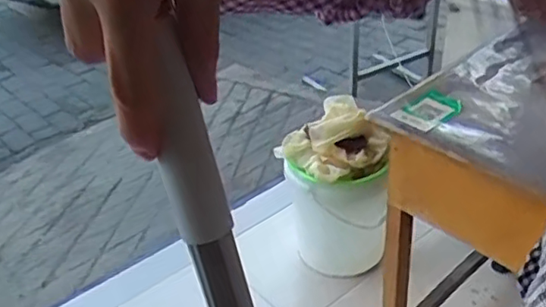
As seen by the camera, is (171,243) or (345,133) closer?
(345,133)

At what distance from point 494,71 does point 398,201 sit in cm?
31.5

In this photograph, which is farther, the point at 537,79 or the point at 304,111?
the point at 304,111

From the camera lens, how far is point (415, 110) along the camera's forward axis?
1060 mm

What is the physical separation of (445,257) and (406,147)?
1.879 ft

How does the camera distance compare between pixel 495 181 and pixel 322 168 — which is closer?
pixel 495 181

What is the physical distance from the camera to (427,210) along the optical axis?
107.7 cm

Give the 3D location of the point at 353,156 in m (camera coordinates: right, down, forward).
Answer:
(0.210, 0.007, 1.594)

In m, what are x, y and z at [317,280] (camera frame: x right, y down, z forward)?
(0.156, 0.446, 2.130)

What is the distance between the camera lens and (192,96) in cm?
28.6

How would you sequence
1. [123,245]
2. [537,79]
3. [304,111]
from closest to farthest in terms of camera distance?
[537,79]
[123,245]
[304,111]

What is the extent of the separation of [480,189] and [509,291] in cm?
71.0

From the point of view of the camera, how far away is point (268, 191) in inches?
83.89

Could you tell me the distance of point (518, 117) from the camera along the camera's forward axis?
1.151 metres

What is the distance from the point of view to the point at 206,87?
0.971ft

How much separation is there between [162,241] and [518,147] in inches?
49.67

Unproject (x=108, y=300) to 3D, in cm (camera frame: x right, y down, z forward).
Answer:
(-47.9, 42.8, 177.5)

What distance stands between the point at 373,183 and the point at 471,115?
1.826 feet

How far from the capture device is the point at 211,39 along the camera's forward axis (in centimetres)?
27.7

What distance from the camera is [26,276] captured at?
77.22 inches

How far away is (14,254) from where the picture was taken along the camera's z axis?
2189 mm

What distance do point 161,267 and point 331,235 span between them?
0.573m

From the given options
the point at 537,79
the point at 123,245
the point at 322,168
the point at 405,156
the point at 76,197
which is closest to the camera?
the point at 405,156
